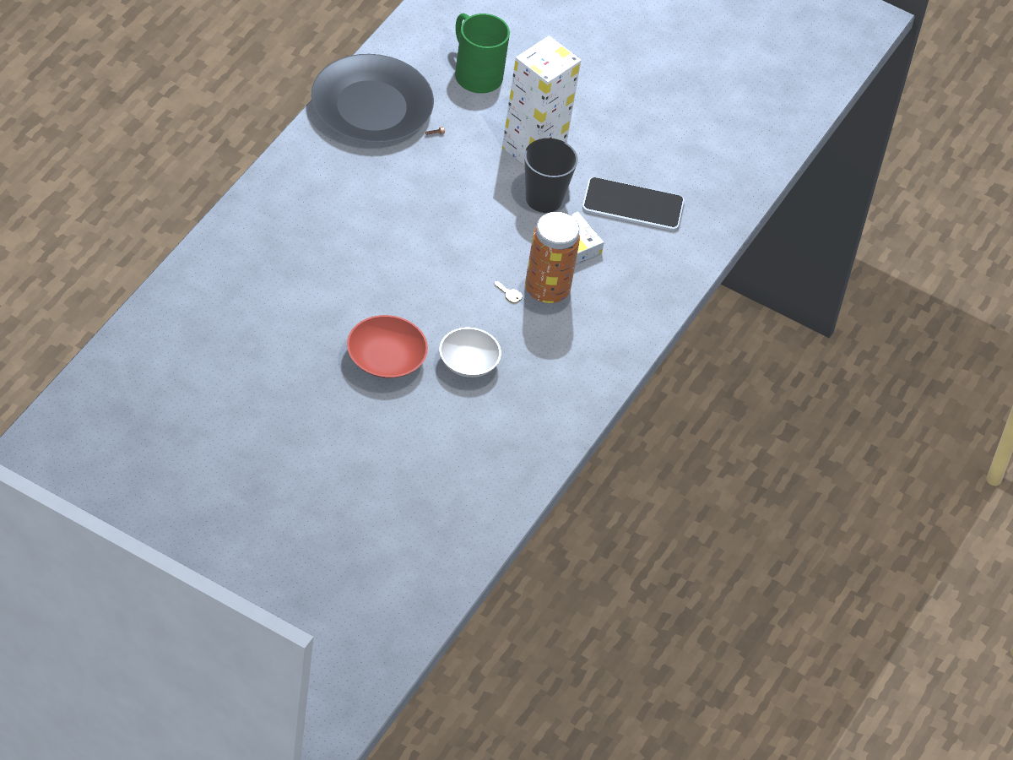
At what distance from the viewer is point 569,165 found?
4.902 metres

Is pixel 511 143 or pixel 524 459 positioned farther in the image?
pixel 511 143

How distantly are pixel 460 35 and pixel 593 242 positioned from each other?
0.427 metres

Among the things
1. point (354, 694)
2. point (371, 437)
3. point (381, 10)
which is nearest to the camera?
point (354, 694)

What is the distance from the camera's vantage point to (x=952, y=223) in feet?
20.189

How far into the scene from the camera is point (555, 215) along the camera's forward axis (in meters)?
4.732

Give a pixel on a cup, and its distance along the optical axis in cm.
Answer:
(548, 173), 493.8 cm

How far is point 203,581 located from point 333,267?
111.1cm

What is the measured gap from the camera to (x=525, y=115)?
16.106ft

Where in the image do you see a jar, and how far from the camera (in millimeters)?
(552, 257), 4719 millimeters

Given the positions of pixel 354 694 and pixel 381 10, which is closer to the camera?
pixel 354 694

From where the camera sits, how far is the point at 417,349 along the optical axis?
185.16 inches

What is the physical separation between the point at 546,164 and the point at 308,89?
137.0 centimetres

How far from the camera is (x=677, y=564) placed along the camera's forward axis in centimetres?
555.5

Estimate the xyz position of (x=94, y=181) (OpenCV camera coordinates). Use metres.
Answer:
(-0.776, -0.373, 5.983)

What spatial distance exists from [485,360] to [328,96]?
576mm

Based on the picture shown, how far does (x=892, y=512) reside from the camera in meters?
5.681

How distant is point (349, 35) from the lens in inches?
248.26

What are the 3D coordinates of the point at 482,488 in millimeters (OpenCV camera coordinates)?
(-35, 156, 4565)
